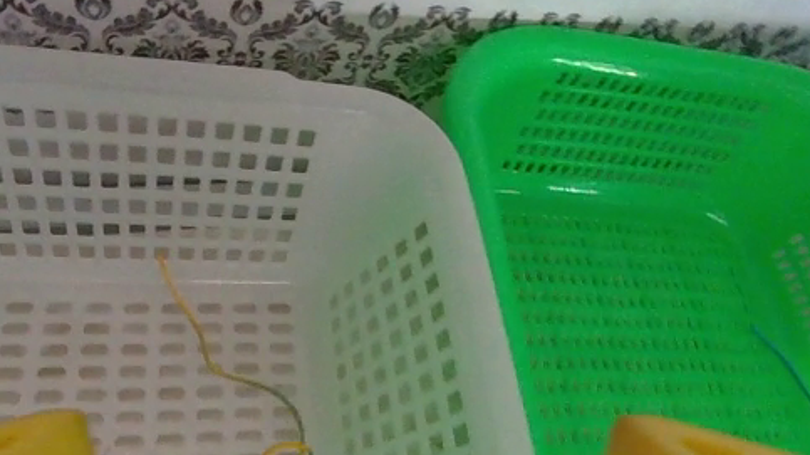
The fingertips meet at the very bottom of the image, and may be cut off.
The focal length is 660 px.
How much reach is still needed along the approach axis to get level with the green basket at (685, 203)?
~29cm
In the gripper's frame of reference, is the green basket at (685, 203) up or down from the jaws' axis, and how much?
down by 10cm
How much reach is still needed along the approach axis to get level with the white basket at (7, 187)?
~16cm
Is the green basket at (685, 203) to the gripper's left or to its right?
right
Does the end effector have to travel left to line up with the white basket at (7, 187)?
yes
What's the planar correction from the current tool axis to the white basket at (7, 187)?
left by 13cm, then down by 3cm
